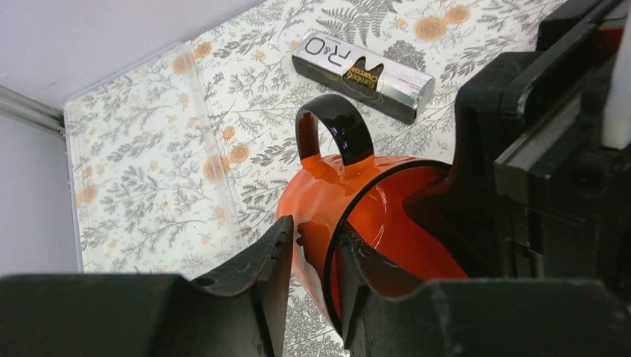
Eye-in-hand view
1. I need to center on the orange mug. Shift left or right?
right
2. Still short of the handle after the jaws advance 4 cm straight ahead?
no
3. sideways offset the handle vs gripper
right by 0.7 cm
